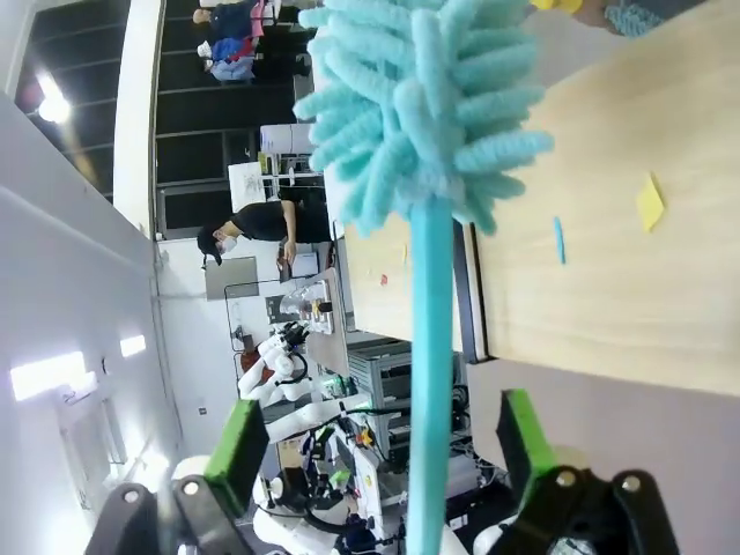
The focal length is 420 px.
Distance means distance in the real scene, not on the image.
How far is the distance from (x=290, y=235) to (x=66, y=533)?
2368 mm

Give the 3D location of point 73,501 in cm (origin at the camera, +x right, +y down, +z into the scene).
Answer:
(-193.9, 140.7, 199.0)

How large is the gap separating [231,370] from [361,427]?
4387 mm

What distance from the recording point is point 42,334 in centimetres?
209.3

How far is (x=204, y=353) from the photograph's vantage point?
6.136 m

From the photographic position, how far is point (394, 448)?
246.0 cm

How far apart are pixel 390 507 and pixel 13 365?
246.1 cm

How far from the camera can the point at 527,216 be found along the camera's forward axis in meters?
0.301

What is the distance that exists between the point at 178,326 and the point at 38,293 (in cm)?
404.0

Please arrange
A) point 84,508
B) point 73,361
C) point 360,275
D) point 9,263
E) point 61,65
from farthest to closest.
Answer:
1. point 61,65
2. point 73,361
3. point 84,508
4. point 9,263
5. point 360,275

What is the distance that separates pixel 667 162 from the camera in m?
0.179

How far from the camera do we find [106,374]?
322.6 centimetres

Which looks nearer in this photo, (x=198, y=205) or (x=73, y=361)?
(x=73, y=361)

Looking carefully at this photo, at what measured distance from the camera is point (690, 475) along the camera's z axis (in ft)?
1.463

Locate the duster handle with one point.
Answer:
(430, 383)

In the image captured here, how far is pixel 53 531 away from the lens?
1611 mm

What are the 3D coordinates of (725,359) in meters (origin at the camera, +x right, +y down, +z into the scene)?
(0.184, 0.038, 0.158)

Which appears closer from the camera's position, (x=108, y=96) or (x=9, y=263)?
(x=9, y=263)
